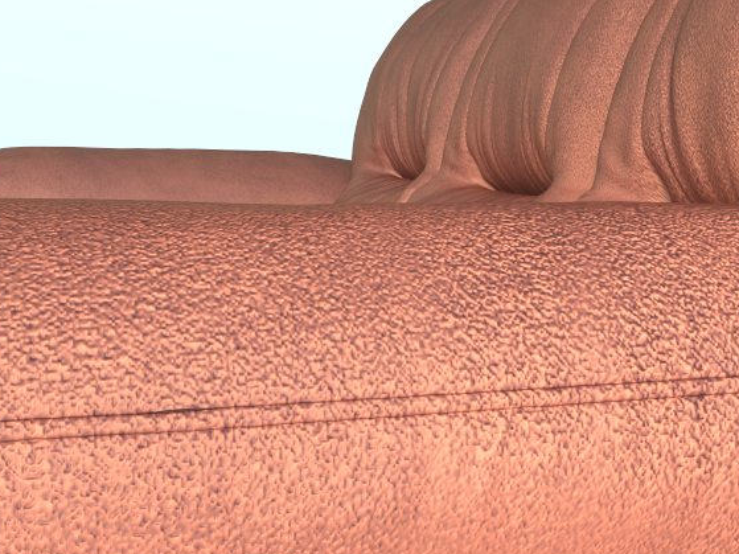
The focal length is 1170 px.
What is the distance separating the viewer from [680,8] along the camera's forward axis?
43.6 inches

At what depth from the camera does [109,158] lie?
2297 mm

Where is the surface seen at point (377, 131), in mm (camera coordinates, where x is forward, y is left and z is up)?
(2178, -16, 270)

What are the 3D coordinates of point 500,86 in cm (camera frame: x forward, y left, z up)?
(153, -17, 25)

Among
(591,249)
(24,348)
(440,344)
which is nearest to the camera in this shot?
(24,348)

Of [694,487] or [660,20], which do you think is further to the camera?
[660,20]

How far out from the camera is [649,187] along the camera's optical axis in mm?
1148

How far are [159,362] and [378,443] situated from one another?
7 centimetres

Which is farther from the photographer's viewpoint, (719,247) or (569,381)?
(719,247)

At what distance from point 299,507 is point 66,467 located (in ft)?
0.22

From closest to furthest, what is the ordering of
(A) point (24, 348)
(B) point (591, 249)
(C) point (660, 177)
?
(A) point (24, 348), (B) point (591, 249), (C) point (660, 177)

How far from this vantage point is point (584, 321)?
1.25 ft

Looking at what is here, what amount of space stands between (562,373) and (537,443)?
0.08ft

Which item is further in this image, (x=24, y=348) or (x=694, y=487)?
(x=694, y=487)

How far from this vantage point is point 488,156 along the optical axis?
1.58 metres

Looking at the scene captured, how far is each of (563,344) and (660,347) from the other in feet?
0.11

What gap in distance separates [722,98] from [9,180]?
1530mm

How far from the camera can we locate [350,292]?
0.37 meters

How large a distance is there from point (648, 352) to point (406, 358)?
83 mm

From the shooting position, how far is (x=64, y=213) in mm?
393

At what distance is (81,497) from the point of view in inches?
13.3

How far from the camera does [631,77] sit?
116 cm

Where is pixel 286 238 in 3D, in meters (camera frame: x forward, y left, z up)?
(0.39, 0.03, 0.01)
